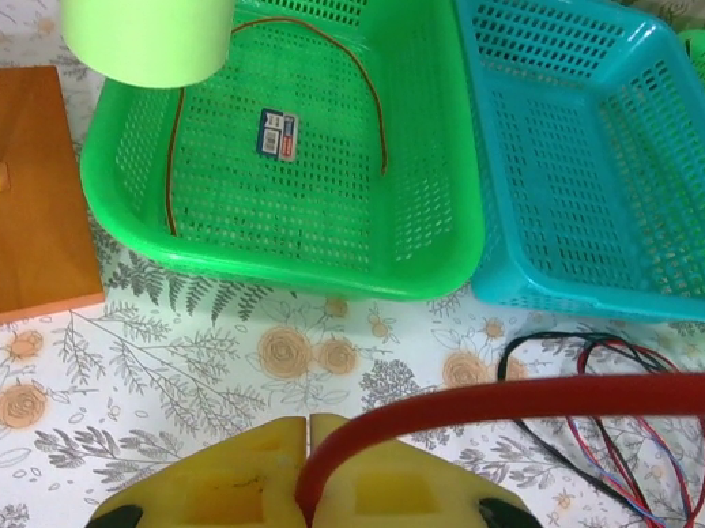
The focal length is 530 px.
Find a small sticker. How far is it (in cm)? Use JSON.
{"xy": [278, 125], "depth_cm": 48.2}
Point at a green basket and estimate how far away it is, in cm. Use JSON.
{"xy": [320, 223], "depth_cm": 44.8}
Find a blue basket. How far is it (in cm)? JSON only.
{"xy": [604, 146], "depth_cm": 58.5}
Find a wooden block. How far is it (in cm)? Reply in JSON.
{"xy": [0, 257], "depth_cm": 35.2}
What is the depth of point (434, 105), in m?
0.442
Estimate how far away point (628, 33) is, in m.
0.562
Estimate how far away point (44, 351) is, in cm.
34.8
